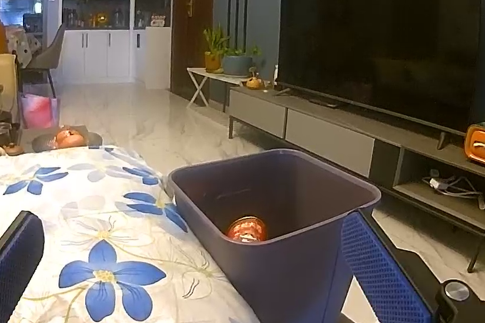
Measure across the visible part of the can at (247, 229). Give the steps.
Physical size ≈ 5.2 cm
Opposite edges: (227, 229), (266, 229)
Size in the image = 266 − 227 = 39 px
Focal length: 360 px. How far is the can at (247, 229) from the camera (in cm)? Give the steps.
Depth = focal length × physical size ÷ size in the image = 360 × 5.2 ÷ 39 = 48.0 cm
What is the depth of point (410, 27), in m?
1.512
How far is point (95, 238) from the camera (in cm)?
33.5
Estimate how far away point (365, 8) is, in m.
1.759
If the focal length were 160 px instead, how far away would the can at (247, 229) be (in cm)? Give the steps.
Depth = focal length × physical size ÷ size in the image = 160 × 5.2 ÷ 39 = 21.3 cm
